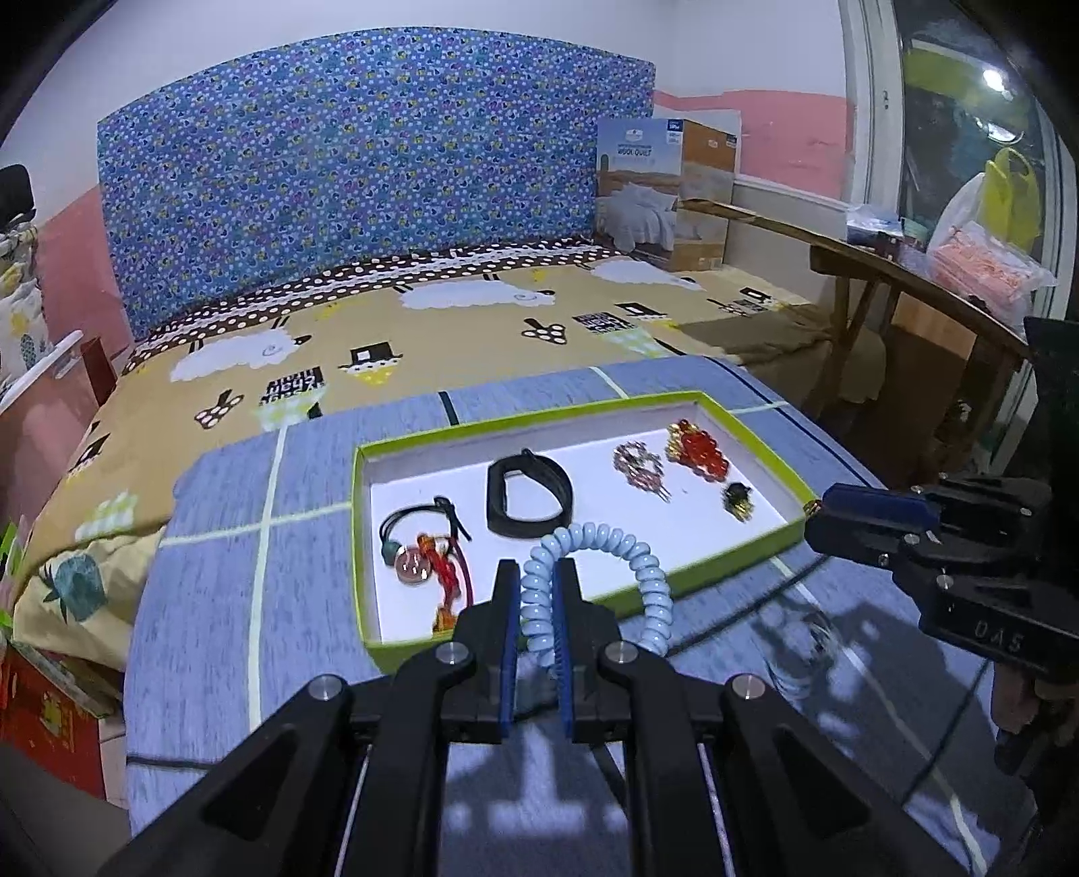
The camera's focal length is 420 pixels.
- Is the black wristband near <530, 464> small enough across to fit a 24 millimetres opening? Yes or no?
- no
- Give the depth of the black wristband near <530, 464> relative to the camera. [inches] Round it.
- 11 inches from the camera.
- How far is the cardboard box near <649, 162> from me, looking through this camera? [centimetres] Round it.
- Its depth is about 100 centimetres.
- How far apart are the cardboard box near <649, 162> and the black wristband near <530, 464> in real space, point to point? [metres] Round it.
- Best guess: 1.23 metres.
